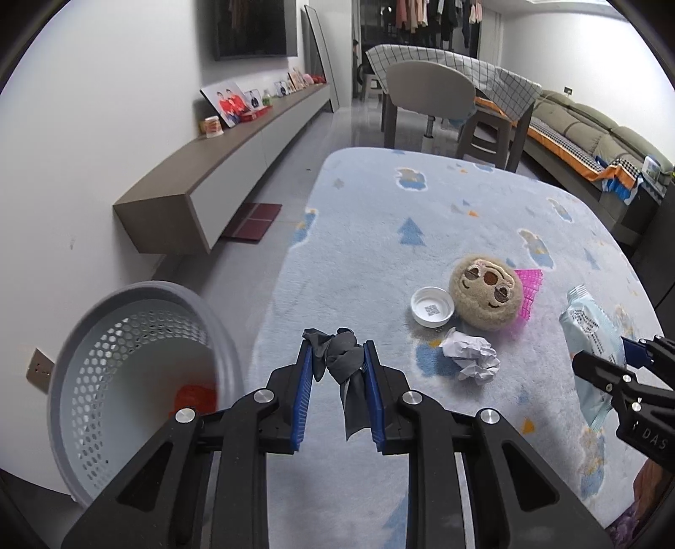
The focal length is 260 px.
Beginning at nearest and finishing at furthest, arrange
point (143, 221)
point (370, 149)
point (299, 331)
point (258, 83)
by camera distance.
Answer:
point (299, 331) < point (370, 149) < point (143, 221) < point (258, 83)

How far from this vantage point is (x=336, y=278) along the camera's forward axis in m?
0.260

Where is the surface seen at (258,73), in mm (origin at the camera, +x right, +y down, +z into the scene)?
(-531, -1399, 1254)

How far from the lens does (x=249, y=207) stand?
3.653ft

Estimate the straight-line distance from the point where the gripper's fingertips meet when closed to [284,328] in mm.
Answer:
101

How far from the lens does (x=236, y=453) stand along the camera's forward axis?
0.172 feet

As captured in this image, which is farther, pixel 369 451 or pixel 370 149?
pixel 370 149

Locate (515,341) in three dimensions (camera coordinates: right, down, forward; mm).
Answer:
(173, 57, 206)

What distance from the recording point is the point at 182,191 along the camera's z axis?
520mm

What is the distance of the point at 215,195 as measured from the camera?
65.3 centimetres

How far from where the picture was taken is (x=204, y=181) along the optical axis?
58.0 centimetres

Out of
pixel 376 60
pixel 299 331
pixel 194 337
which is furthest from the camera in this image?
pixel 376 60

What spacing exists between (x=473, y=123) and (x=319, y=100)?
4.547ft

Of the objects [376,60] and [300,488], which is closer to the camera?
[300,488]

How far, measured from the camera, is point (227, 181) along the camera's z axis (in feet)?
2.316

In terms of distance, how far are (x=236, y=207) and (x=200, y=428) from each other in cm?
84.7

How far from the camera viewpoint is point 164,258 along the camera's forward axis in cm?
81.8

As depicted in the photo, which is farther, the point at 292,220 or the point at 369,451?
the point at 292,220

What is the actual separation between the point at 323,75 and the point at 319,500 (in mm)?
3243

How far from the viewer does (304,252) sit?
28.4cm

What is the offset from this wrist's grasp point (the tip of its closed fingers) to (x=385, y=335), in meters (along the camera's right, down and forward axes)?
(0.041, 0.010, 0.086)

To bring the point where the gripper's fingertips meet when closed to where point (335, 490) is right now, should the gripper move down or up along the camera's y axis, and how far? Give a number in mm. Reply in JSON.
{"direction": "down", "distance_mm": 106}

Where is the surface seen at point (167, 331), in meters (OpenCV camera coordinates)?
(-0.216, 0.062, 0.273)

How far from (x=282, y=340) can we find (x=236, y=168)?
73.7cm

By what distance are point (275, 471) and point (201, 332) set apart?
0.165 meters

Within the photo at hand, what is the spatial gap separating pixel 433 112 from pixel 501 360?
1.007 m

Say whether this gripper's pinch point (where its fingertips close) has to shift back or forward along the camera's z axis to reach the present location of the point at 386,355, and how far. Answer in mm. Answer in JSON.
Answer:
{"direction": "forward", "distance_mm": 74}
